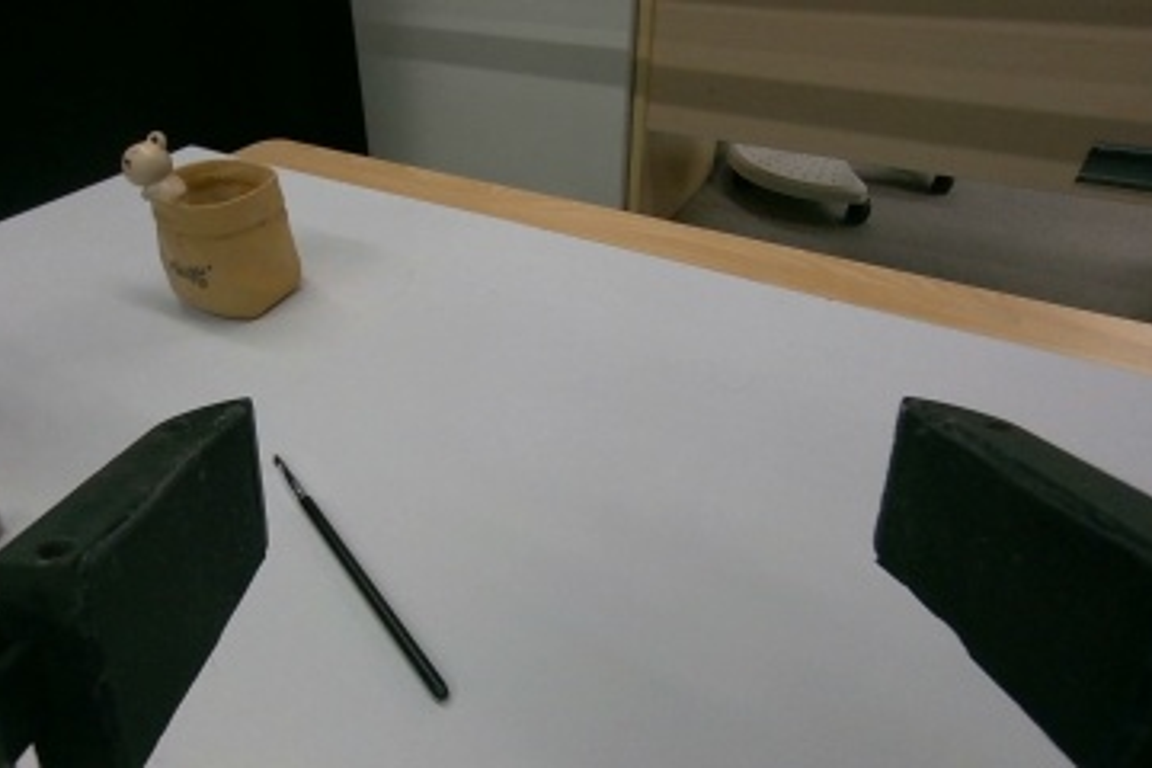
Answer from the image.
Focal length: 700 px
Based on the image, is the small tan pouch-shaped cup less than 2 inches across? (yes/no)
no
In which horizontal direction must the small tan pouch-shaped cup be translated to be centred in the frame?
right
